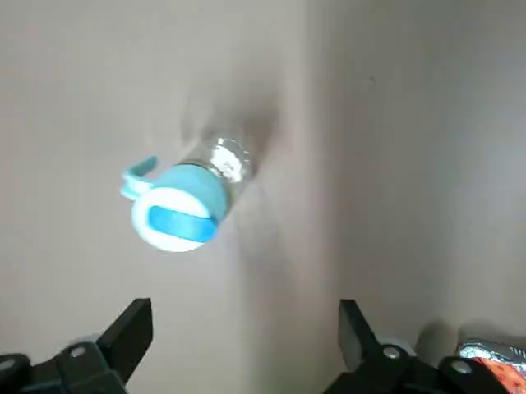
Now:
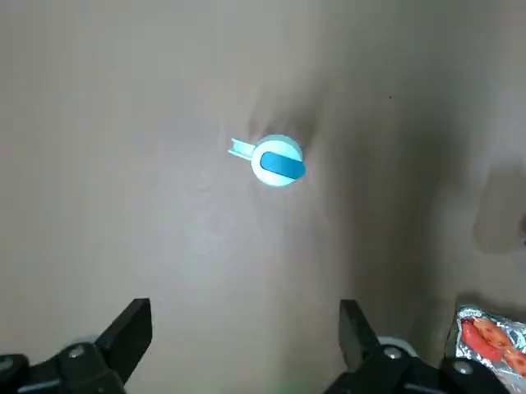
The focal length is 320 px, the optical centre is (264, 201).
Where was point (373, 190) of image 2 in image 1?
[351, 205]
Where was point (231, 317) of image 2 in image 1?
[189, 351]
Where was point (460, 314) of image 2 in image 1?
[464, 352]
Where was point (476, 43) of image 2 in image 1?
out of view
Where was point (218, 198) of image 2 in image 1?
hidden
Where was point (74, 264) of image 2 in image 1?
[2, 299]
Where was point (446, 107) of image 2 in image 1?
[452, 89]
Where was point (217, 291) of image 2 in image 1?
[169, 325]
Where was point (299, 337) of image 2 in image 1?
[269, 371]
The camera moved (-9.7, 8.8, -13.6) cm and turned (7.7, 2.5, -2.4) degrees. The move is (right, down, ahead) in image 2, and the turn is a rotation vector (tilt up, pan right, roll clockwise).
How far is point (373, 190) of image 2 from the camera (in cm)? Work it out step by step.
In image 1: (351, 205)
Lens distortion: small
Without the rotation = (351, 205) rotated by (-7.7, -2.5, 2.4) degrees = (336, 251)
Shift in y = 251 − 190 = 61 px
Pixels from centre = 251 − 201 = 50 px
Depth = (focal length × move down − pixels from centre × move ahead) / shift = (320 × 8.8 − 50 × (-13.6)) / 61 = (2816 − (-680)) / 61 = 3496 / 61 = 57.3 cm
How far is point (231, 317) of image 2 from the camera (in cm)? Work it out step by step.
In image 1: (189, 351)
Lens distortion: small
Without the rotation = (189, 351) rotated by (-7.7, -2.5, 2.4) degrees = (160, 406)
Shift in y = 406 − 317 = 89 px
Pixels from centre = 406 − 201 = 205 px
Depth = (focal length × move down − pixels from centre × move ahead) / shift = (320 × 8.8 − 205 × (-13.6)) / 89 = (2816 − (-2788)) / 89 = 5604 / 89 = 63.0 cm
